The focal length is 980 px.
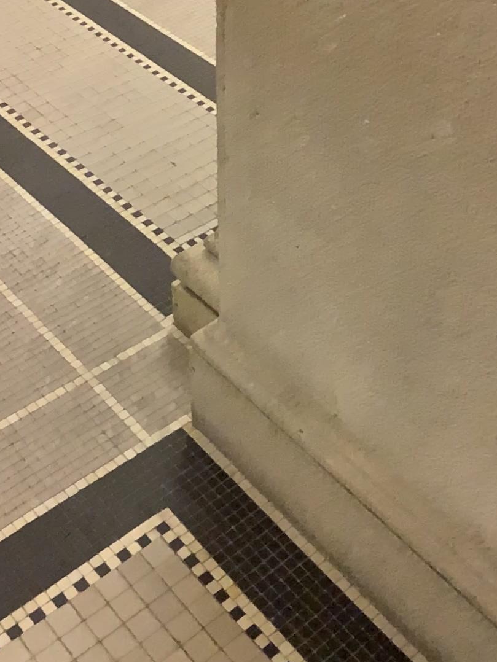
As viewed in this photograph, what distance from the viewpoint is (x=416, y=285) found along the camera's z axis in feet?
3.80

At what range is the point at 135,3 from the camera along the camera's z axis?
2.95m

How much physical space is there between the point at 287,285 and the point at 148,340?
62cm

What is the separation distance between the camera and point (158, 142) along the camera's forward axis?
7.97 feet

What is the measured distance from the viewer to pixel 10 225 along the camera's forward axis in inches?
86.4

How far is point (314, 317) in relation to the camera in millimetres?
1359

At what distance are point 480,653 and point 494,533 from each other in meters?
0.22

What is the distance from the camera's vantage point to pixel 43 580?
1.57 m

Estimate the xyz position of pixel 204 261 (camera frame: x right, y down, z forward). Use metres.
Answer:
(-0.08, -0.13, 1.83)

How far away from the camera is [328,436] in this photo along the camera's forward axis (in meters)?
1.45

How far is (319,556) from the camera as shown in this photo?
62.5 inches

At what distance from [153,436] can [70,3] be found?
173 centimetres

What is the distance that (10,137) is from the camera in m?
2.44

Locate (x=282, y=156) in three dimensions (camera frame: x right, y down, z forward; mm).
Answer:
(44, -225, 1246)

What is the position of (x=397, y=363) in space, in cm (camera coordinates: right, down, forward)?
(19, 4, 126)
